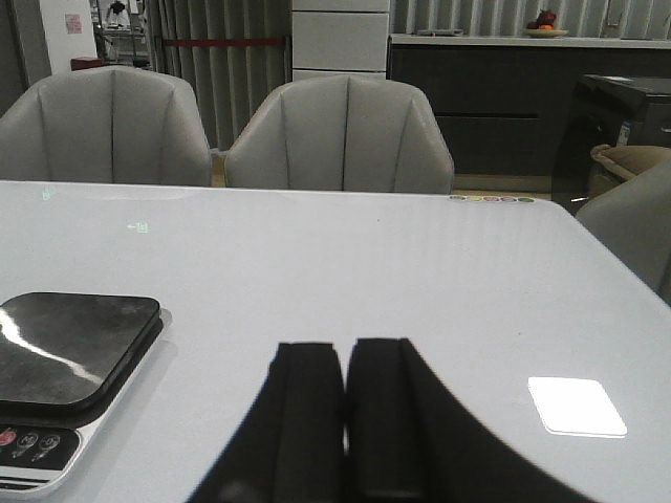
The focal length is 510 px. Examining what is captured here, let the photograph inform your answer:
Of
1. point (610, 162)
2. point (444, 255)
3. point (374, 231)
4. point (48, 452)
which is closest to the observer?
point (48, 452)

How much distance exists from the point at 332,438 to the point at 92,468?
0.31 m

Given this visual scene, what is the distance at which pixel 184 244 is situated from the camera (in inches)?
26.27

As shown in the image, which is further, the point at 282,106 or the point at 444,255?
the point at 282,106

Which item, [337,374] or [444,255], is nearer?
[337,374]

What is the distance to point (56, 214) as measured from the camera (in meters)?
0.76

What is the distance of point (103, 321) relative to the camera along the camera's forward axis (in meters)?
0.42

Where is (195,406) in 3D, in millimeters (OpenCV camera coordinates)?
(-102, 124, 387)

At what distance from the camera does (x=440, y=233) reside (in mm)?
716

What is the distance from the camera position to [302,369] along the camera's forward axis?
101 millimetres

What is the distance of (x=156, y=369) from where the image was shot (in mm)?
426

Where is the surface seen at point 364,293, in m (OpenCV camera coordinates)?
(0.034, 0.059, 0.554)

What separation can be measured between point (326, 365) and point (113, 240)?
63.9cm

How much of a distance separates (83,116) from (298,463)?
124.9 cm

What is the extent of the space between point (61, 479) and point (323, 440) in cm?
28.4

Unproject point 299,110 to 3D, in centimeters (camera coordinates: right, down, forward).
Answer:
(-7.3, -28.5, 114.4)

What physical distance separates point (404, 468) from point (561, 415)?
0.36 meters

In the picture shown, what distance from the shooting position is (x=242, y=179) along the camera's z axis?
3.564 feet

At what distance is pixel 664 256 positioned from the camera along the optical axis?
2.412 ft

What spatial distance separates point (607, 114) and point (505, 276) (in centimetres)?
146.6

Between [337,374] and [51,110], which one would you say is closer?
[337,374]

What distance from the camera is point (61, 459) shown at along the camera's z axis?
308 mm

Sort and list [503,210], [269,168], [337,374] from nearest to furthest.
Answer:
[337,374]
[503,210]
[269,168]
